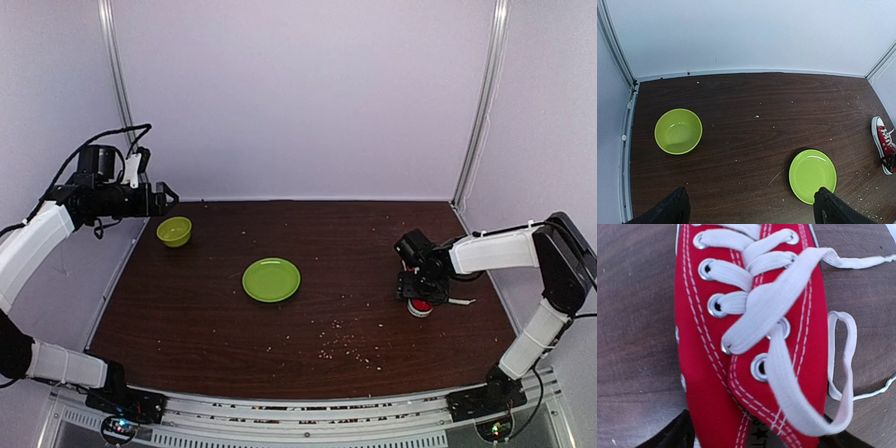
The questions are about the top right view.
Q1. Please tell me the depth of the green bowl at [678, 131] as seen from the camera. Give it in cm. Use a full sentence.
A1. The image puts the green bowl at [678, 131] at a depth of 36.5 cm.

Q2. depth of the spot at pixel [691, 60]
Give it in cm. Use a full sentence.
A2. The distance between the lens and the spot at pixel [691, 60] is 46.1 cm.

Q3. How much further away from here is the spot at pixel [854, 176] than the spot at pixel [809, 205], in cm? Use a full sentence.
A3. The distance from the camera to the spot at pixel [854, 176] minus the distance to the spot at pixel [809, 205] comes out to 6.2 cm.

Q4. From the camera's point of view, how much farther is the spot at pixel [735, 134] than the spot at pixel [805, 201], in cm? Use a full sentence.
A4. Relative to the spot at pixel [805, 201], the spot at pixel [735, 134] is further back by 7.9 cm.

